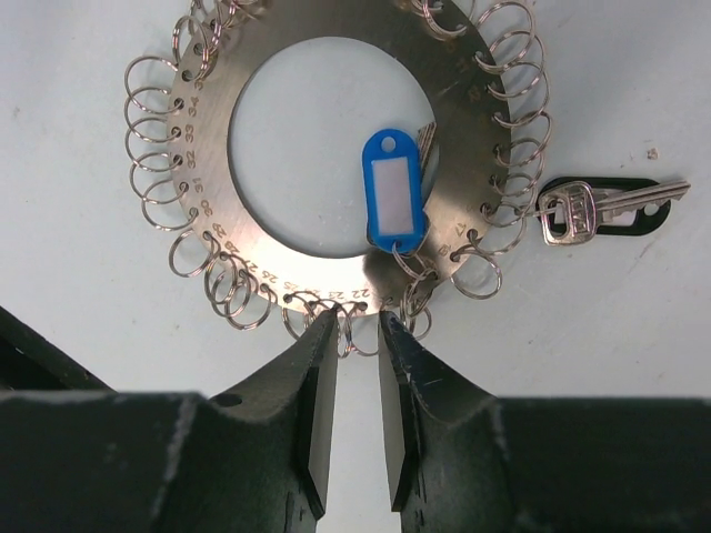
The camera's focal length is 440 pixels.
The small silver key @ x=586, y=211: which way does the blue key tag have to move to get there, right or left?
right

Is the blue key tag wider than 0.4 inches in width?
yes

